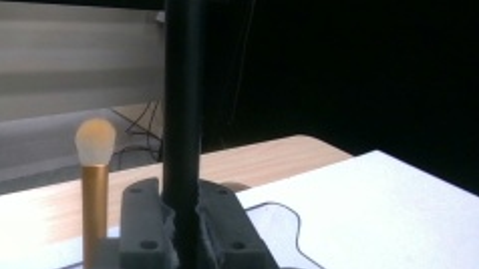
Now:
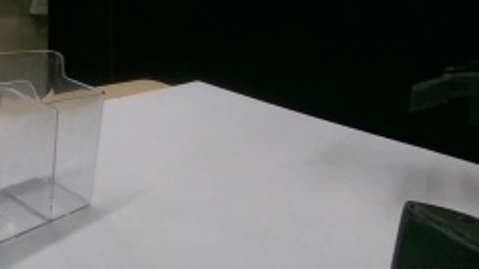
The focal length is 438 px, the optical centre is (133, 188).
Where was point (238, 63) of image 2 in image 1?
[397, 103]
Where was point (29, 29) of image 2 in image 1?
[153, 35]
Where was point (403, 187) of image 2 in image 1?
out of view
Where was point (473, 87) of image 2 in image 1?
out of view
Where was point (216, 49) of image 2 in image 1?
[370, 83]
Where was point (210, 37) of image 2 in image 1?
[365, 68]
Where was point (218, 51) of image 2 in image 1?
[373, 86]
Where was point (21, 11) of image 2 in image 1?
[147, 17]
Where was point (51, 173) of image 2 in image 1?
out of view
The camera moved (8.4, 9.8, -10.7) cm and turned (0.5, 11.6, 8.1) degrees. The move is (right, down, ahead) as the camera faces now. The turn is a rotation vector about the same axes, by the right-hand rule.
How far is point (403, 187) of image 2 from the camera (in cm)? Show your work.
Same point in image 1: out of view, so can't triangulate
Depth ≈ 43.8 cm
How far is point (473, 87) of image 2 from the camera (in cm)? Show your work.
Same point in image 1: out of view, so can't triangulate
Depth ≈ 39.6 cm
